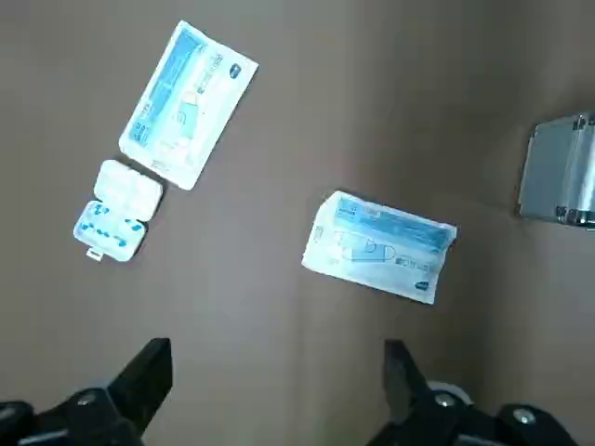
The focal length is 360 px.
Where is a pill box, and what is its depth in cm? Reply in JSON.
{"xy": [110, 227], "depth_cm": 63.0}
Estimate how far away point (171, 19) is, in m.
0.60
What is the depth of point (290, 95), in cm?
61.1
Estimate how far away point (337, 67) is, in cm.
60.3
